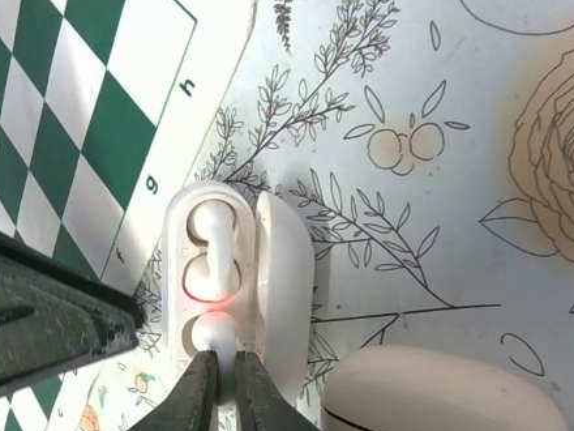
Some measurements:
Ignoring left-right and up-down, how far ahead of the fingers along the gripper's axis is the smooth white earbud located at (210, 217)? Measure in mm. Answer in a sentence.
Only counting the approach direction, the smooth white earbud located at (210, 217) is forward of the fingertip plane by 26 mm.
Is the gripper pointing at the smooth white earbud located at (210, 217) tightly enough, meaning within 50 mm? Reply YES or NO.
YES
